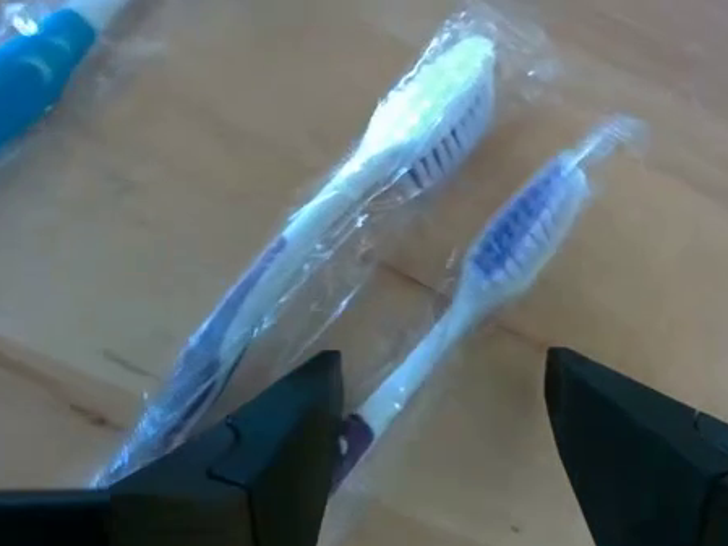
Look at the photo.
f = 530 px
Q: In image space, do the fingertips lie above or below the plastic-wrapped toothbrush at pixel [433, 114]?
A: below
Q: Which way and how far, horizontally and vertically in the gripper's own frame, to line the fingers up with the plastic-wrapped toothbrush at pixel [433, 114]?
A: 0.2 in left, 2.0 in up
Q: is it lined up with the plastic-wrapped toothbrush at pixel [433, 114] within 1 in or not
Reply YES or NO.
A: NO
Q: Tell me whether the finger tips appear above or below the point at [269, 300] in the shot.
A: below
